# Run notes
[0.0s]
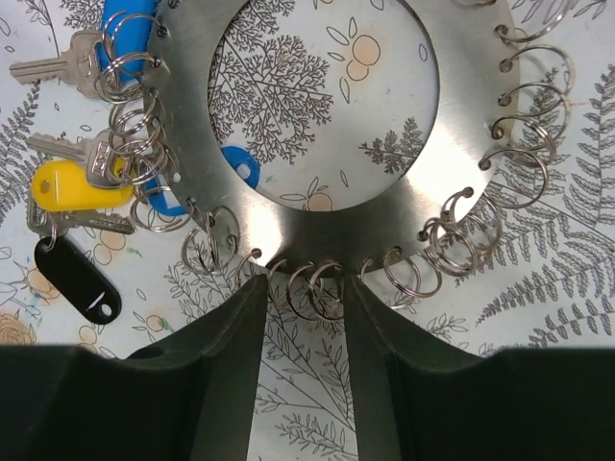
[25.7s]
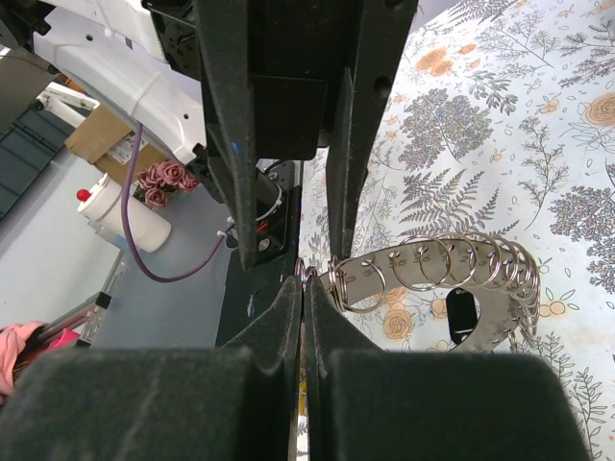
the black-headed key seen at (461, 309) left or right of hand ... right
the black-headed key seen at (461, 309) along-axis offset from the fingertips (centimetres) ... 6.1
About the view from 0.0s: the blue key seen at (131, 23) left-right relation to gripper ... left
